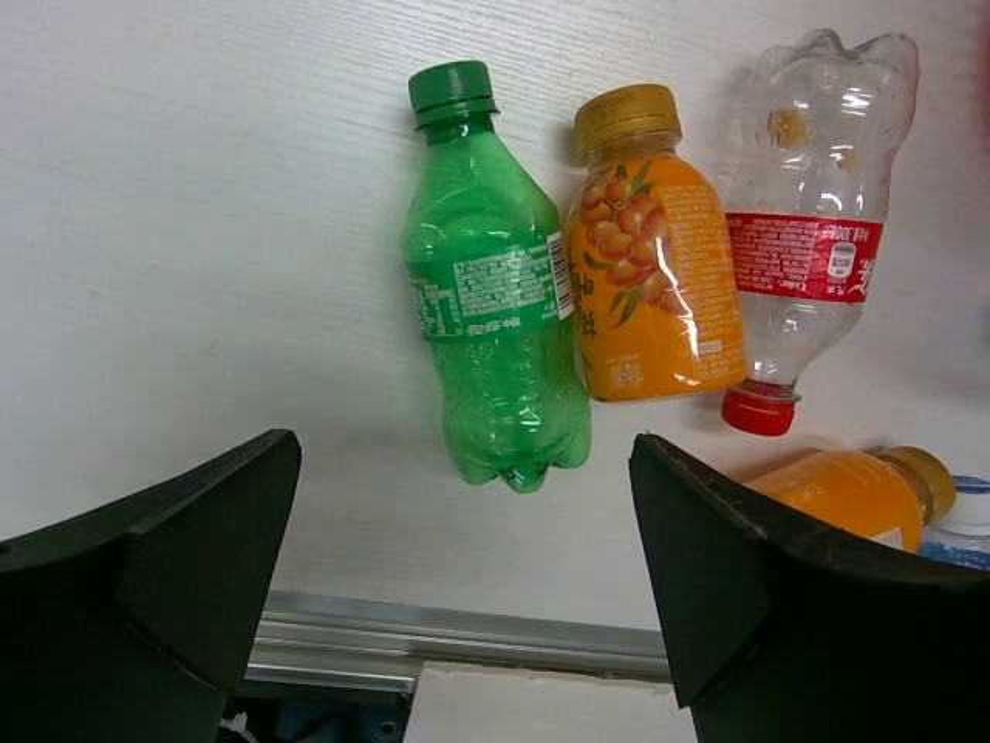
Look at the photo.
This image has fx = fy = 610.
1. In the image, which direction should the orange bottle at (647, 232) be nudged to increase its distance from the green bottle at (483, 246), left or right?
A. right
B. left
A.
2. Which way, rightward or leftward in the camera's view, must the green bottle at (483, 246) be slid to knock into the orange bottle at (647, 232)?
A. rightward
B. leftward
A.
